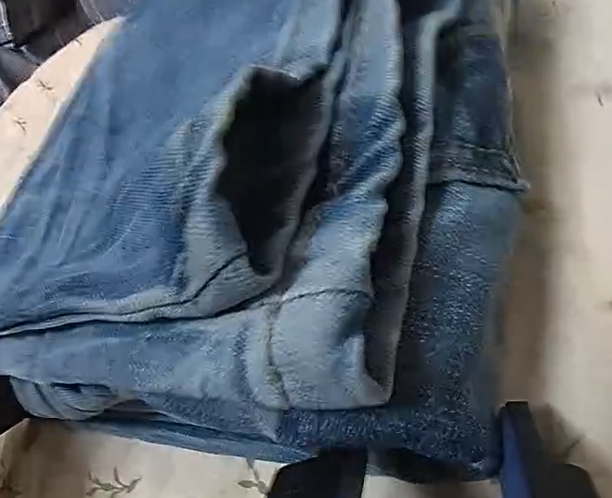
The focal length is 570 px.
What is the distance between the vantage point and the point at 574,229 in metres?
0.132

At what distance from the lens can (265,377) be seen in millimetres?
97

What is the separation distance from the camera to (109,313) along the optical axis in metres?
0.129

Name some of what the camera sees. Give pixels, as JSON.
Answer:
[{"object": "pants", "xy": [267, 207]}]

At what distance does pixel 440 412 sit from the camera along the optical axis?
0.098 metres

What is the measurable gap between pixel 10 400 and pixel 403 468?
0.150 m

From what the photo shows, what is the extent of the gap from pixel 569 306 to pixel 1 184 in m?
0.444

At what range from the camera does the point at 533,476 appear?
83 millimetres

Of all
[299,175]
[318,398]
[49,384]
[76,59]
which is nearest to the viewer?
[318,398]

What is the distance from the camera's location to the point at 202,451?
155mm

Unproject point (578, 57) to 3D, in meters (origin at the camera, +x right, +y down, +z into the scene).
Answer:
(0.092, -0.068, 0.174)

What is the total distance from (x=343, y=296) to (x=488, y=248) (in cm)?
3.4

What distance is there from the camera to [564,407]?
109 millimetres

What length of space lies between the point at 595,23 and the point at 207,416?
7.42 inches

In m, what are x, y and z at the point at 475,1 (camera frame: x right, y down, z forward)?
(0.043, -0.067, 0.137)

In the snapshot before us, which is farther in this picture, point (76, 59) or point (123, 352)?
point (76, 59)

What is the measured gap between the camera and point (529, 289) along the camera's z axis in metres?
0.129

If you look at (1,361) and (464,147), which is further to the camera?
(1,361)
